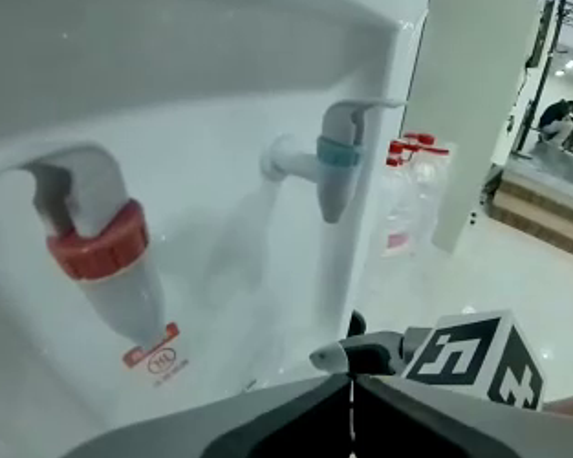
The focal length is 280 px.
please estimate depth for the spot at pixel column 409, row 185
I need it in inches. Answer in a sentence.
The distance from the camera to the spot at pixel column 409, row 185 is 31.8 inches.

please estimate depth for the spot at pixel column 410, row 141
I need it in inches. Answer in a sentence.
The distance from the camera to the spot at pixel column 410, row 141 is 39.1 inches.

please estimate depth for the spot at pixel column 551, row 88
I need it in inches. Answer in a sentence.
The distance from the camera to the spot at pixel column 551, row 88 is 176.3 inches.

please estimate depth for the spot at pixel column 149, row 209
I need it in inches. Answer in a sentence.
The distance from the camera to the spot at pixel column 149, row 209 is 4.8 inches.

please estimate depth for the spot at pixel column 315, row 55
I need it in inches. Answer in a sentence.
The distance from the camera to the spot at pixel column 315, row 55 is 5.6 inches.

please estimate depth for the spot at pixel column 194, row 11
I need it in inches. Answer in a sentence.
The distance from the camera to the spot at pixel column 194, row 11 is 3.7 inches.

